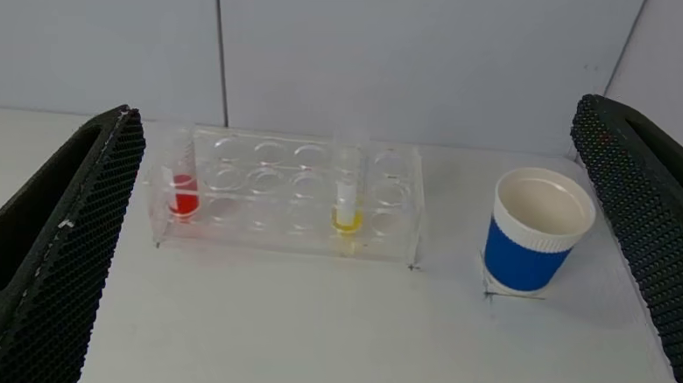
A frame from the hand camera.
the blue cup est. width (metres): 0.067
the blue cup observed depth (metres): 0.428
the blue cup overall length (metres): 0.107
